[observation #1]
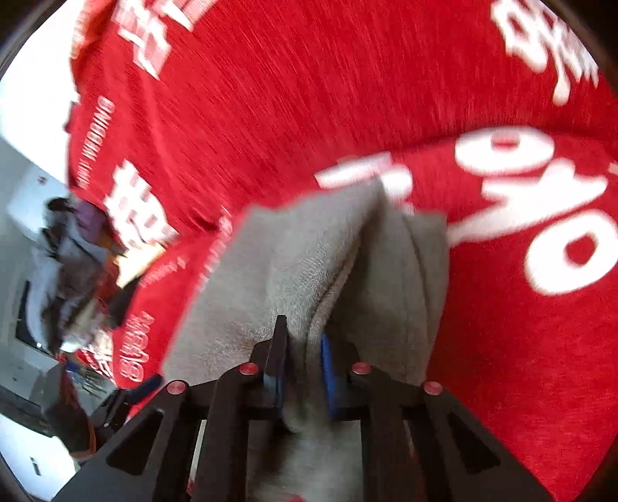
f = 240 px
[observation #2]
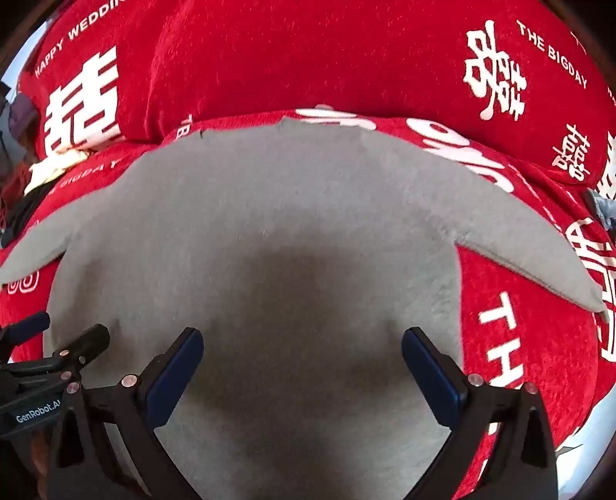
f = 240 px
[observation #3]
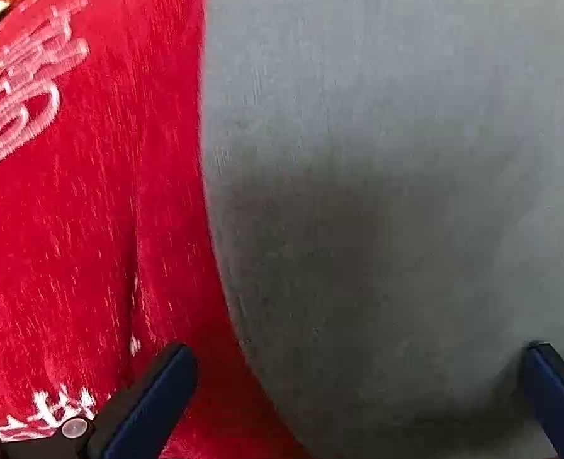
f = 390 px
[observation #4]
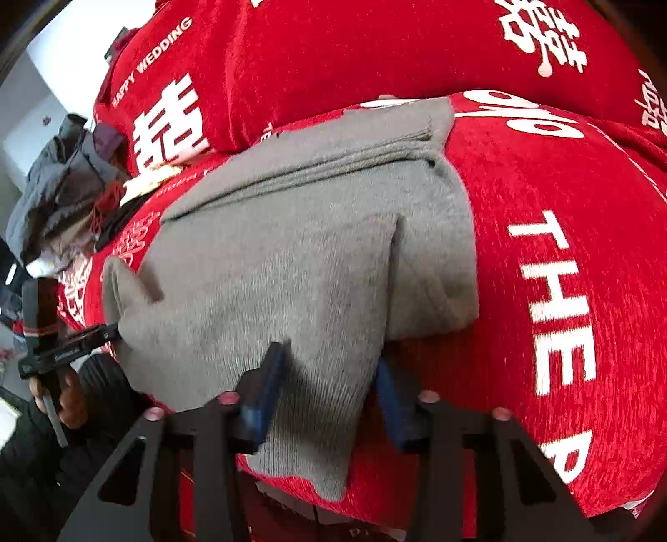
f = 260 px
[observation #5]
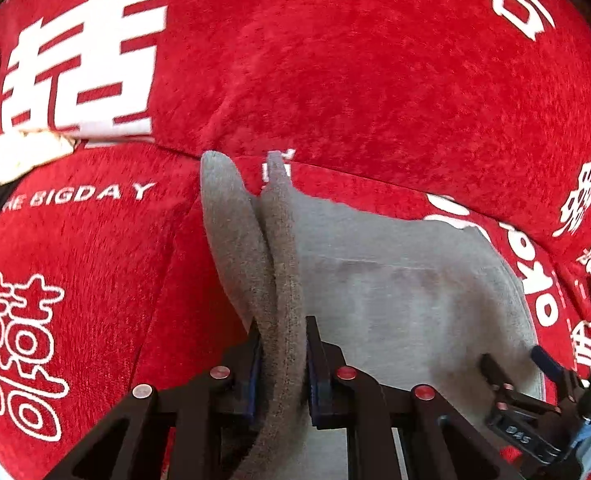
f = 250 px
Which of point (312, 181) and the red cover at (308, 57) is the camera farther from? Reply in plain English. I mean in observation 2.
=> I'd go with the red cover at (308, 57).
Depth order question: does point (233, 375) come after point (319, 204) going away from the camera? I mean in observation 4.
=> no
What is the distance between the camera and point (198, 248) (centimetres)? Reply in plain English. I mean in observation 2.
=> Somewhere near 16.8cm.
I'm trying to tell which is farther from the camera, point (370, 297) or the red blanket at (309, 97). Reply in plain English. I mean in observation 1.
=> The red blanket at (309, 97) is more distant.
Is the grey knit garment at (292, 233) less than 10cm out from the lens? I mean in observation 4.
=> no
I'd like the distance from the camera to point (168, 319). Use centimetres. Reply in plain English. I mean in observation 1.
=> Looks like 42.3cm.
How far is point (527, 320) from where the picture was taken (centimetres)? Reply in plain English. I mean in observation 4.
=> The camera is 9.5cm from point (527, 320).
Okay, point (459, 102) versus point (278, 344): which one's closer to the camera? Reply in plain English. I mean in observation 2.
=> Should be point (278, 344).
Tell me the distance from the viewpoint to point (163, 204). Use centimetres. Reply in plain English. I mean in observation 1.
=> Around 46.2cm.
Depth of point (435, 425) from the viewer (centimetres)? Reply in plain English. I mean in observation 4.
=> 6.2cm from the camera.
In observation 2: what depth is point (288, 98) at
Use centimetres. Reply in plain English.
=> Roughly 31.7cm from the viewpoint.
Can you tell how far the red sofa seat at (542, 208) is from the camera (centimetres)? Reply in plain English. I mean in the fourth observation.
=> Depth: 11.9cm.
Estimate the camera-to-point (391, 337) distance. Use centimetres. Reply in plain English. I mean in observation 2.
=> Around 12.8cm.
